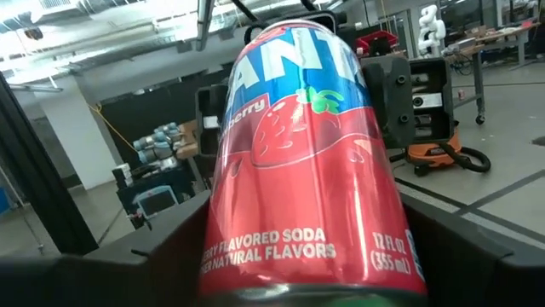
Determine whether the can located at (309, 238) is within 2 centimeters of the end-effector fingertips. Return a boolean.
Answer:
False
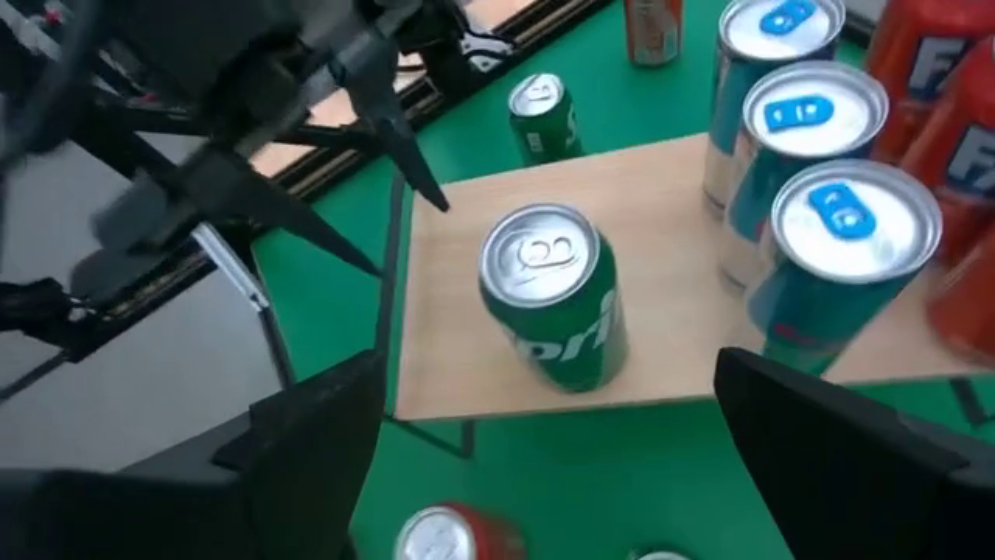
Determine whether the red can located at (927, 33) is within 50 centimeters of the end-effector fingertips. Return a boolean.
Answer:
True
